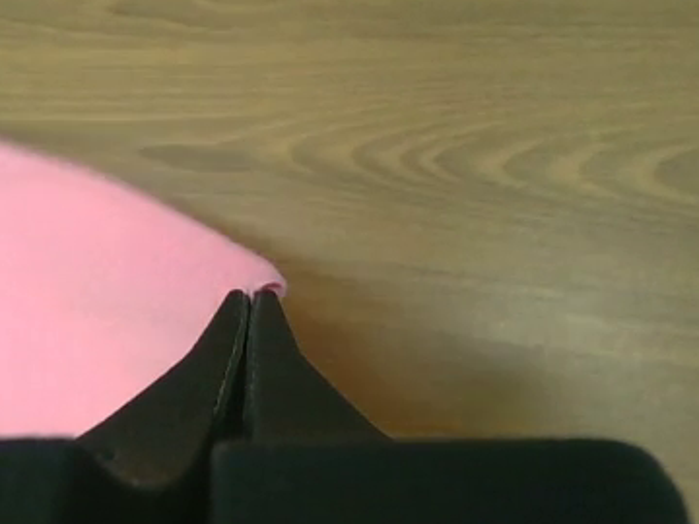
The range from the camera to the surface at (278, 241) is 26.6 cm.
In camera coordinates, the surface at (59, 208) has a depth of 23.7 cm.
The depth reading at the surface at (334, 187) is 26.5 cm.
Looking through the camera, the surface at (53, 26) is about 29.7 cm away.
